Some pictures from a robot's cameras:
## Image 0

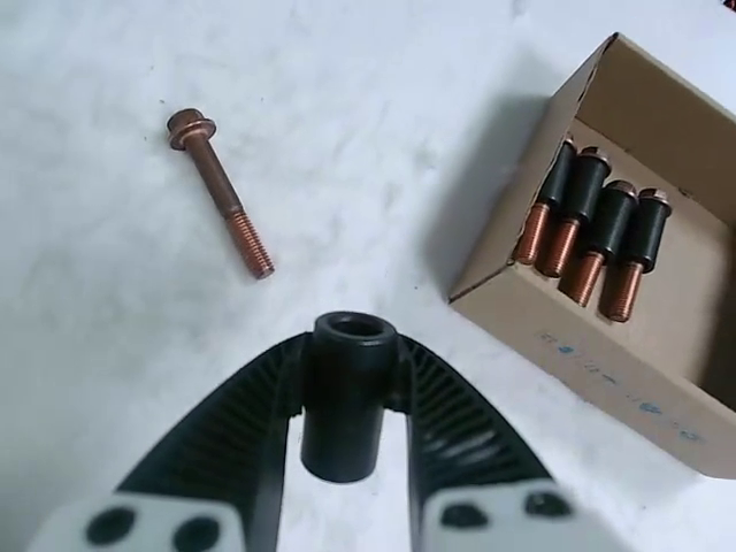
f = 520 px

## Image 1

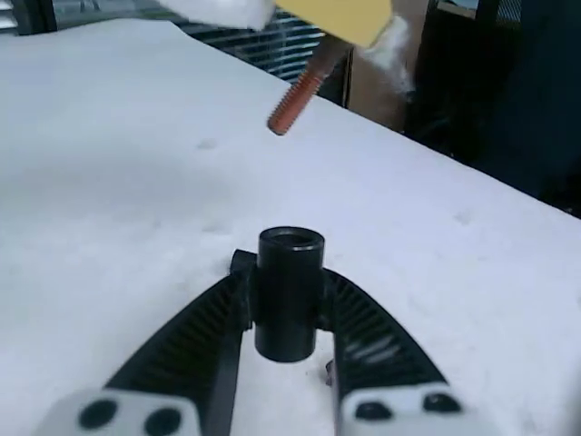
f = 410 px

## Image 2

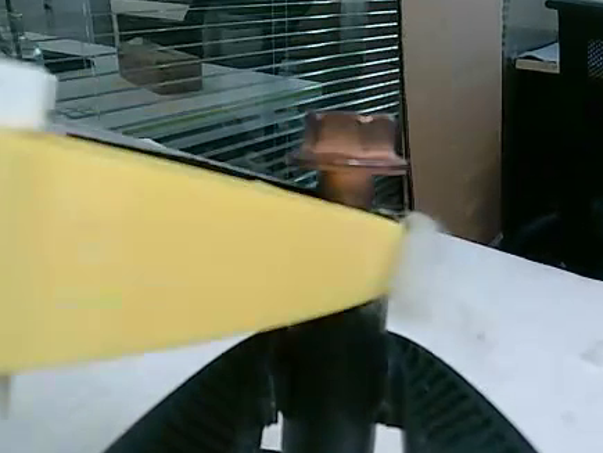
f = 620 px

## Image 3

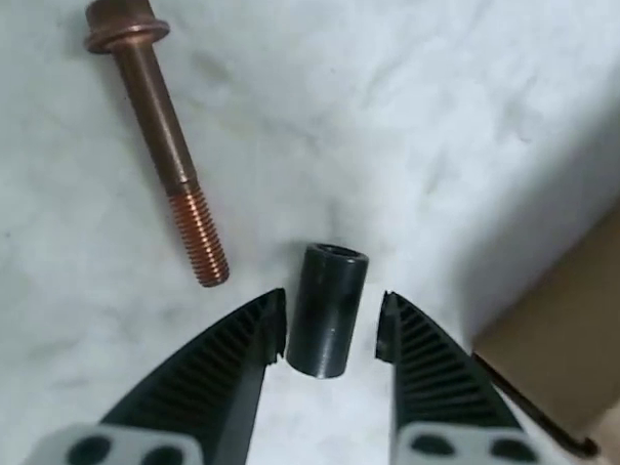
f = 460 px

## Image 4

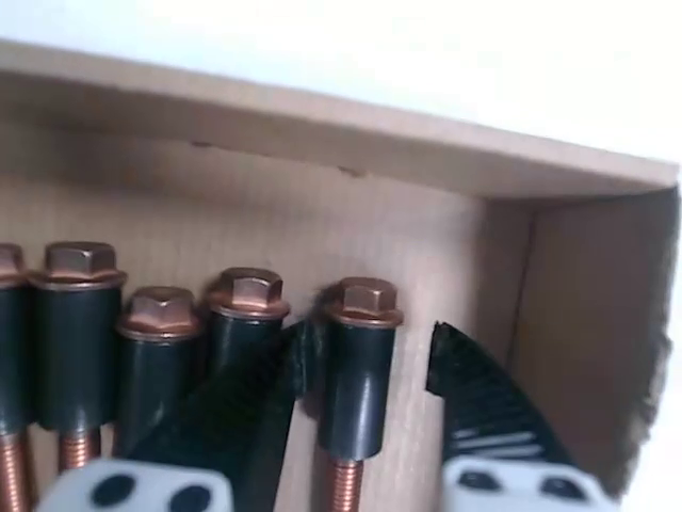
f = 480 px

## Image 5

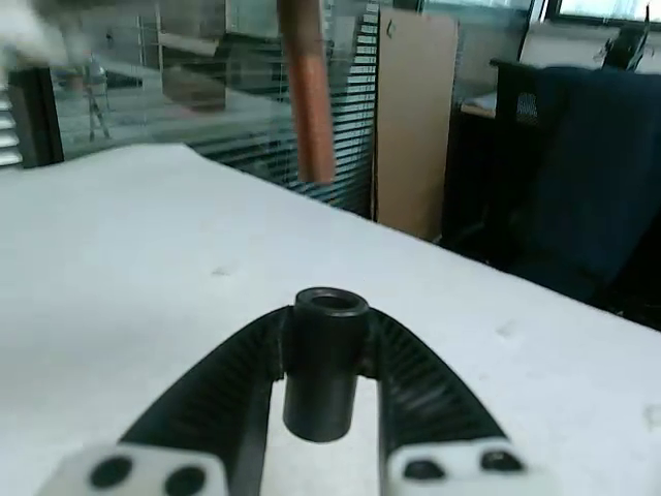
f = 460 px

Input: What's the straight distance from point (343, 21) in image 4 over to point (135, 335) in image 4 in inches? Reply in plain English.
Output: Straight-line distance, point (343, 21) in image 4 to point (135, 335) in image 4: 3.5 in.
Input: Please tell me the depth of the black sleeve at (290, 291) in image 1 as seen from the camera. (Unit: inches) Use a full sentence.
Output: Looking through the camera, the black sleeve at (290, 291) in image 1 is about 4.8 in away.
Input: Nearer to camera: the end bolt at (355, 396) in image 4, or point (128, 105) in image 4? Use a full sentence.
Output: Measured from the camera, the closer of the end bolt at (355, 396) in image 4 and point (128, 105) in image 4 is point (128, 105) in image 4.
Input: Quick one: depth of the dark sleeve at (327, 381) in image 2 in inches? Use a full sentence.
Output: The photo places the dark sleeve at (327, 381) in image 2 at a depth of 4.7 in.
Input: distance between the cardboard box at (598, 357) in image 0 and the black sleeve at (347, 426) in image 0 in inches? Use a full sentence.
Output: Taking depth into account, the cardboard box at (598, 357) in image 0 and the black sleeve at (347, 426) in image 0 are 4.9 in apart.
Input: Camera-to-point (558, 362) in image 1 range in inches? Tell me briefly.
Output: Point (558, 362) in image 1 is at a depth of 10.0 in.
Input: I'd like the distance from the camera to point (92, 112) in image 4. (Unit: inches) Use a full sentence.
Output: In camera coordinates, point (92, 112) in image 4 has a depth of 3.6 in.
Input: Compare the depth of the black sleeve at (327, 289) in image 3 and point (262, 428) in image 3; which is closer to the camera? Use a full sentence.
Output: Between the black sleeve at (327, 289) in image 3 and point (262, 428) in image 3, the one closer to the camera is the black sleeve at (327, 289) in image 3.
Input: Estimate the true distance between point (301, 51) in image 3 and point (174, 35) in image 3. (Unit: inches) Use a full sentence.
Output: From point (301, 51) in image 3 to point (174, 35) in image 3 it is 1.2 in.
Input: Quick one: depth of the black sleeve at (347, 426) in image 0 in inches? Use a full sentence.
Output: The scene depth at the black sleeve at (347, 426) in image 0 is 4.8 in.
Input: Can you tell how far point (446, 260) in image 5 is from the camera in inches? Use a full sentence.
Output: Along the camera's viewing axis, point (446, 260) in image 5 is 18.9 in out.
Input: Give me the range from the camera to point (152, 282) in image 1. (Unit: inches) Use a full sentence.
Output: The distance between the lens and point (152, 282) in image 1 is 9.9 in.
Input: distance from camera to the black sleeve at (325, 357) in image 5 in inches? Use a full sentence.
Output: The range from the camera to the black sleeve at (325, 357) in image 5 is 4.7 in.
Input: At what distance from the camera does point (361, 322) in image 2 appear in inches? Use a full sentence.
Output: Point (361, 322) in image 2 appears at a camera distance of 4.7 in.
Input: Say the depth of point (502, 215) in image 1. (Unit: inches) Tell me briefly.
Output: Point (502, 215) in image 1 sits 14.9 in from the camera.
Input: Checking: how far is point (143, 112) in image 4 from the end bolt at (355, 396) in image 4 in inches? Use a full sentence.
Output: In the real scene, point (143, 112) in image 4 and the end bolt at (355, 396) in image 4 are separated by 3.0 in, point to point.
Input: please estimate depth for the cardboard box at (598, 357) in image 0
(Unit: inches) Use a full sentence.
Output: The photo places the cardboard box at (598, 357) in image 0 at a depth of 8.1 in.
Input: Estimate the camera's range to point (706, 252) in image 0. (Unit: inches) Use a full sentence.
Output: From where the picture was taken, point (706, 252) in image 0 is about 11.1 in away.
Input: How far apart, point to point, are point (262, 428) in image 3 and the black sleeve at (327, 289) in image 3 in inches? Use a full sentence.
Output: The straight-line distance between point (262, 428) in image 3 and the black sleeve at (327, 289) in image 3 is 2.1 in.
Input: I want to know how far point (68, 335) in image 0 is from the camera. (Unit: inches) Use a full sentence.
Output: The distance between the lens and point (68, 335) in image 0 is 7.4 in.
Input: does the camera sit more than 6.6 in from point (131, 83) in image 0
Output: Yes.
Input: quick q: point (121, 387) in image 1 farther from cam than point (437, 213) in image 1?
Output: No.
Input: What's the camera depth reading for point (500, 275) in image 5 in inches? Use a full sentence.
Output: Relative to the camera, point (500, 275) in image 5 sits at a depth of 18.2 in.
